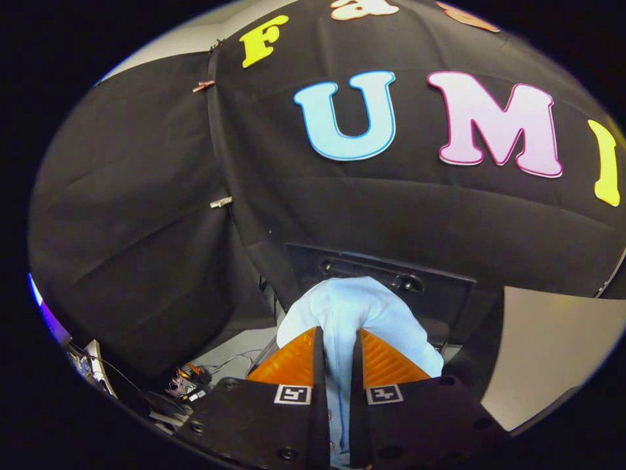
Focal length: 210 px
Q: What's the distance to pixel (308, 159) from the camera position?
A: 68.1 cm
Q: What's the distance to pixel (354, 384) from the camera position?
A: 6.9 cm
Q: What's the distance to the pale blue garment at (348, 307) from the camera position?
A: 13.6 cm
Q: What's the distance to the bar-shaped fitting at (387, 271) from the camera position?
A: 31.8 cm
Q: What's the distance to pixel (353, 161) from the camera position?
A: 59.6 cm
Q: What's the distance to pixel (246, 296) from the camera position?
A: 120.9 cm
